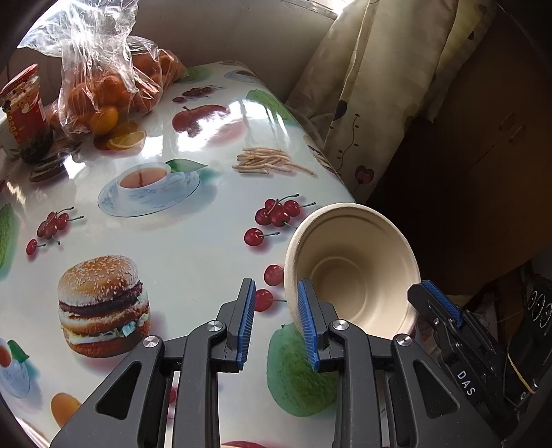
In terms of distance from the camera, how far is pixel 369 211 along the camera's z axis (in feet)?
0.57

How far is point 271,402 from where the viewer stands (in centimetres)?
13.1

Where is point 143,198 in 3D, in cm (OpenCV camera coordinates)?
(-12.6, -3.2, 17.5)

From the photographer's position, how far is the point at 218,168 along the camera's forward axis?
0.711 ft

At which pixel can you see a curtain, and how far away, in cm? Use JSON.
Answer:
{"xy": [380, 86], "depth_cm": 28.1}

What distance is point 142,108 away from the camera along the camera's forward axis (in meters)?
0.20

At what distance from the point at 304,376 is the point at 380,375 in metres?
0.11

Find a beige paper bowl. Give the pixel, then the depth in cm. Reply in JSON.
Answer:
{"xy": [355, 269], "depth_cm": 19.2}

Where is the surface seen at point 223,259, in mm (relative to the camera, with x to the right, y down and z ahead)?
(-44, 24, 176)

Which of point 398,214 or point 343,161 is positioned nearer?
point 343,161

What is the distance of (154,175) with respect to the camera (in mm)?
189

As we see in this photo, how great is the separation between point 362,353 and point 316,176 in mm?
218

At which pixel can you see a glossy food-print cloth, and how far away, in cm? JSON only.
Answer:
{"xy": [193, 241], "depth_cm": 17.4}

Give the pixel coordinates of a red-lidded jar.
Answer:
[24,110]

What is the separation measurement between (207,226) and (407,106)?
0.40 metres

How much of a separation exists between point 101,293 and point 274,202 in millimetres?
186

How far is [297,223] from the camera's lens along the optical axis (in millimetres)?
213

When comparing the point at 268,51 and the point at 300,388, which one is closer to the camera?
the point at 300,388

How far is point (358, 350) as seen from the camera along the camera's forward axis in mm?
62

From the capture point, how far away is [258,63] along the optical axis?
16.19 inches

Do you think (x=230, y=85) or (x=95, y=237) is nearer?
(x=95, y=237)
